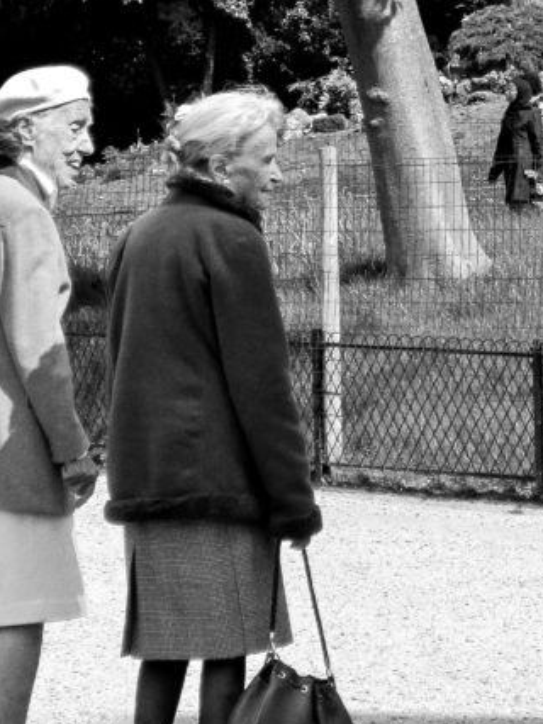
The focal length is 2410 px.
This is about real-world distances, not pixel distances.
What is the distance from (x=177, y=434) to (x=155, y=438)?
56 millimetres

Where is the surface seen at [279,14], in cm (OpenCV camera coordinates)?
(12, -556, 3839)

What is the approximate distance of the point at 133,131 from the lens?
40.8m

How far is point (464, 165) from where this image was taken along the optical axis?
524 inches

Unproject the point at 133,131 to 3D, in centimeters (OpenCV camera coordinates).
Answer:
(-235, -391, 4083)

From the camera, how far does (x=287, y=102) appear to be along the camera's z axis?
124 ft

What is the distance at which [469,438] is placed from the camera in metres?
12.2

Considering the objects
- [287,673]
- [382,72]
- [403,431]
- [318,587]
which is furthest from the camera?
[382,72]

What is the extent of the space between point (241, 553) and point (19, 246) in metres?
0.96

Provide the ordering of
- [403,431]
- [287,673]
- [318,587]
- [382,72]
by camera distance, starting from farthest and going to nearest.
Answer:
[382,72]
[403,431]
[318,587]
[287,673]

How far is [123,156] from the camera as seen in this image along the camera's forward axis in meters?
33.8

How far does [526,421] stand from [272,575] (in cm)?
637

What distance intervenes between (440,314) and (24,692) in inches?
262

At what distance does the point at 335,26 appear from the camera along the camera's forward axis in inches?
1509

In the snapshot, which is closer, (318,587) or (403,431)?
(318,587)

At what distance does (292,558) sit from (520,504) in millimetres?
2001

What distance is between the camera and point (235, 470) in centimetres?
556

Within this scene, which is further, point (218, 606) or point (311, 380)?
point (311, 380)

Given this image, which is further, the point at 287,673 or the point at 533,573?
the point at 533,573

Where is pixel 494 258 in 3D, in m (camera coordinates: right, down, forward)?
(1.14, -0.53, 12.32)

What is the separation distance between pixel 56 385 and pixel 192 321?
1.82 feet

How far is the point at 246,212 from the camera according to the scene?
18.4ft

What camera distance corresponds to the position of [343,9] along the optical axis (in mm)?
17001
